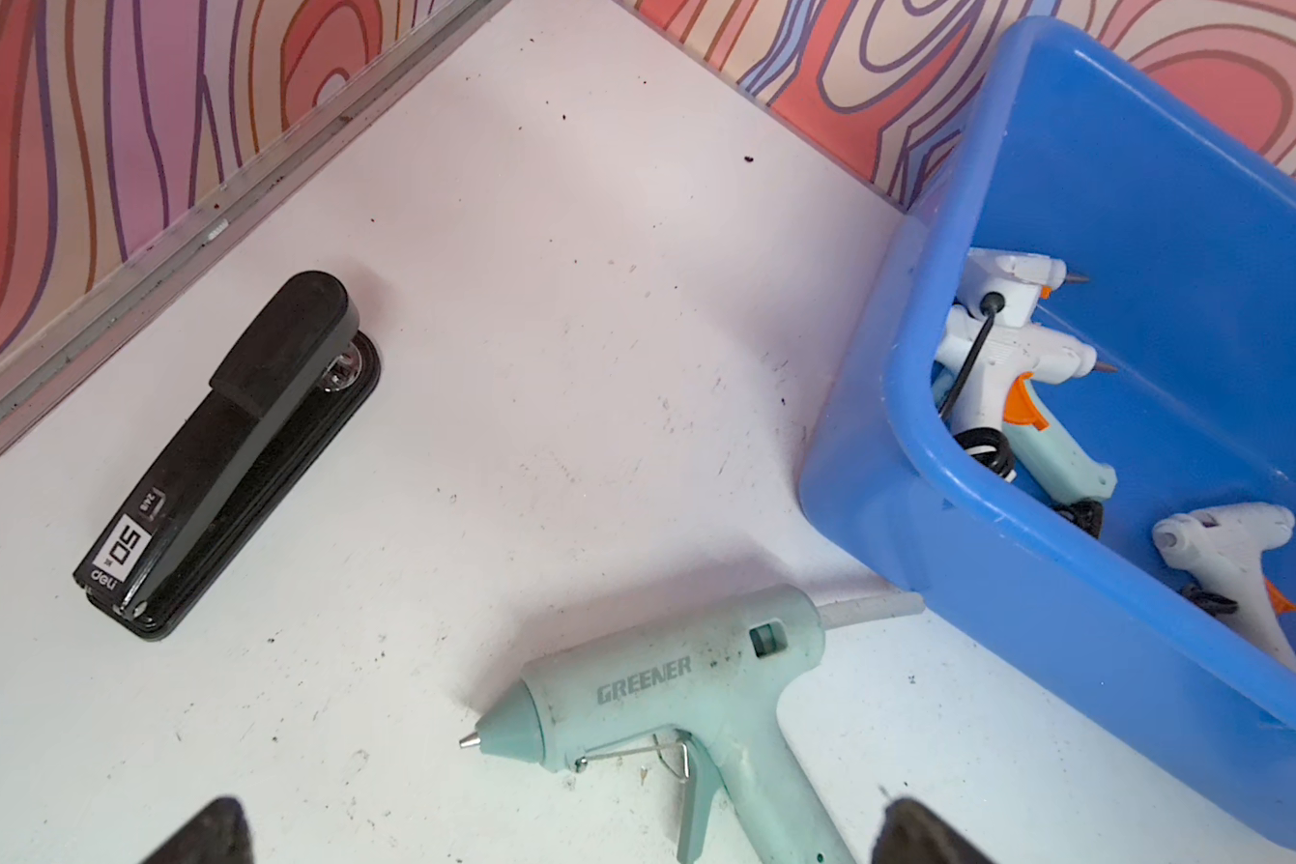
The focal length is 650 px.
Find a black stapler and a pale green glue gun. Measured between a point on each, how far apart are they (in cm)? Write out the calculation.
Black stapler: pixel (301, 368), depth ≈ 25.8 cm
Pale green glue gun: pixel (694, 675), depth ≈ 27.4 cm
Offset across the image ≈ 19.9 cm
Depth offset = 27.4 - 25.8 = 1.6 cm
Straight-line distance = √(offset across the image² + depth offset²) = √(19.9² + 1.6²) = 20.0 cm
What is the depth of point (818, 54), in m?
0.46
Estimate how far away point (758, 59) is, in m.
0.48
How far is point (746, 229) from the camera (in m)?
0.42
